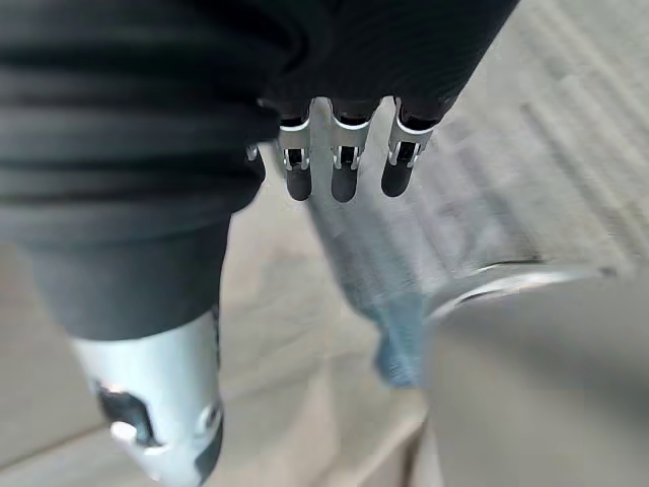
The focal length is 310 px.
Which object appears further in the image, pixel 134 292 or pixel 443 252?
pixel 443 252

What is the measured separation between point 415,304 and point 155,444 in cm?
55.9

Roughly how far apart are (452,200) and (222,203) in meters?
0.579

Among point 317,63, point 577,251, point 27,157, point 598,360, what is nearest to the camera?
point 27,157

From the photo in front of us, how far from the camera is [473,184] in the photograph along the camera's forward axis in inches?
21.77

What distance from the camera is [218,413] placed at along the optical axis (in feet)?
0.253

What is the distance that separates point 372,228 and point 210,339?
0.575m

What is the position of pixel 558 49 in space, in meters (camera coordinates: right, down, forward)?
(0.416, -0.355, 0.519)

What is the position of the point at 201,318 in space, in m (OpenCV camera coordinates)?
(-0.025, 0.014, 0.066)

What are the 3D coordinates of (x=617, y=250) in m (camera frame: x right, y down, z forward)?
(0.458, -0.008, 0.463)

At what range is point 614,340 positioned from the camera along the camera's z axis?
17.3 centimetres

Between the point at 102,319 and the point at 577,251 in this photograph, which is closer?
the point at 102,319

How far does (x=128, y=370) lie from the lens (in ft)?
0.202

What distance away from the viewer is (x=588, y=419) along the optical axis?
15.9 centimetres

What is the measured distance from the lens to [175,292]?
60mm

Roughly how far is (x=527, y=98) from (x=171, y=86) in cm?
66.8

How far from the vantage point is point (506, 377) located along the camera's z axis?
0.203 meters

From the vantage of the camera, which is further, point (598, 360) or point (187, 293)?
point (598, 360)

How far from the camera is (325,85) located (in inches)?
2.91

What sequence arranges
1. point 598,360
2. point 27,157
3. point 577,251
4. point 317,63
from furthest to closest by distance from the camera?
point 577,251 > point 598,360 > point 317,63 > point 27,157

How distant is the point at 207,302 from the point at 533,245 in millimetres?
585

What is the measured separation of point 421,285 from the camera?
1.890 ft

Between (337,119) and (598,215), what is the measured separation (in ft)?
1.786
